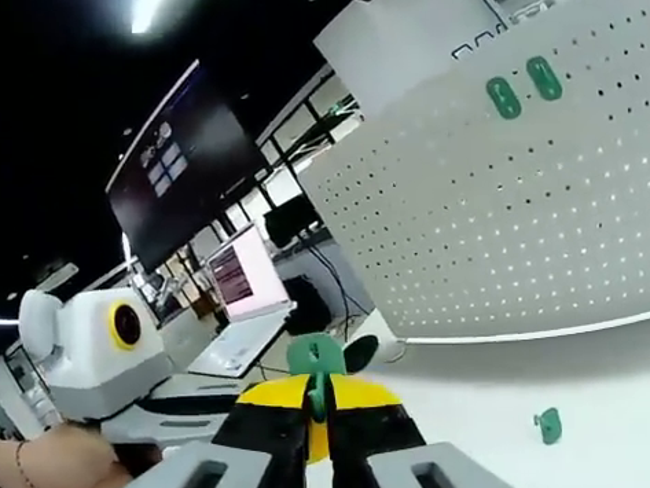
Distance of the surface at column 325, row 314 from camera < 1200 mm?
No
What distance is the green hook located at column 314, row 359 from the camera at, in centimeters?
Approximately 12.4 cm
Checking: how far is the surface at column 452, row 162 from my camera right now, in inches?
Approximately 11.9 in
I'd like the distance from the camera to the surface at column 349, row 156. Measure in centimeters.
Approximately 39.5 cm
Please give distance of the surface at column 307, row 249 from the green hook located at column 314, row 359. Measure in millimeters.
Approximately 2581 mm
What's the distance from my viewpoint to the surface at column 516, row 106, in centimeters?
Approximately 22.0 cm
